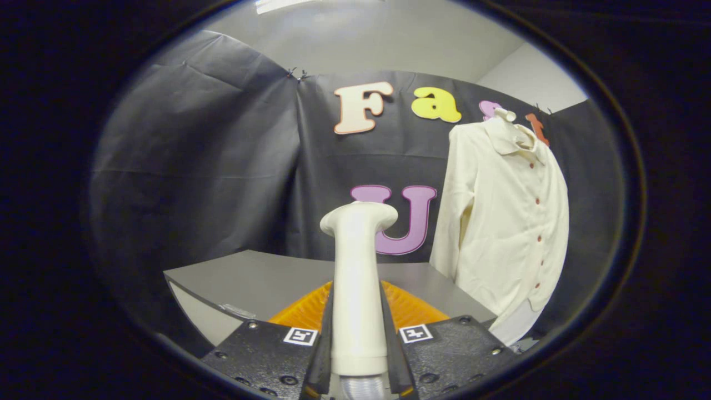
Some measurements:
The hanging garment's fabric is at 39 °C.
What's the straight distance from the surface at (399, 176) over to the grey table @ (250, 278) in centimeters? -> 59.6 cm.
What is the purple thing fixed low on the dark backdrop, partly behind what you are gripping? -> A letter U
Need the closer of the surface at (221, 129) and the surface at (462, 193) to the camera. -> The surface at (462, 193).
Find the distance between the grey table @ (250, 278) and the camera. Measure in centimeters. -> 27.4 cm.
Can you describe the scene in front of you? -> A white handheld tool with a flared head is held in the gripper, in front of a grey surface. A cream collared shirt hangs on the right, and large colourful letters are fixed to a black backdrop behind it. The view is round, with dark edges.
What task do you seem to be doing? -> You seem to be steaming a hanging shirt with a handheld steamer.
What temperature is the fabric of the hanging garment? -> 39 °C
